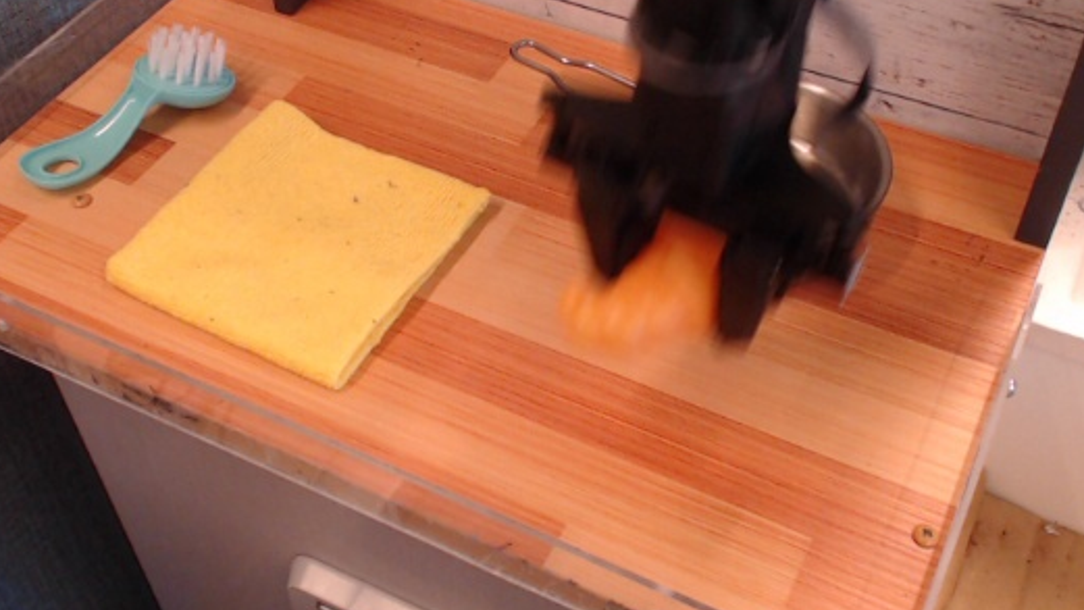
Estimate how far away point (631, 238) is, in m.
0.407
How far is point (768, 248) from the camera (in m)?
0.357
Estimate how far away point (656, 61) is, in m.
0.321
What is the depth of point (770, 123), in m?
0.363
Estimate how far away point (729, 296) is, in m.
0.374
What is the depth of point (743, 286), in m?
0.366
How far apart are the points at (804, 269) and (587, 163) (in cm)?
7.2
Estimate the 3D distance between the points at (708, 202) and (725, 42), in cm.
7.3
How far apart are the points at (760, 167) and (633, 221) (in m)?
0.057
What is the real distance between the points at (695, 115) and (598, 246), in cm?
7.6
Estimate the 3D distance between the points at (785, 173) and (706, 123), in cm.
3.4
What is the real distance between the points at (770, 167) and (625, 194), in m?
0.049
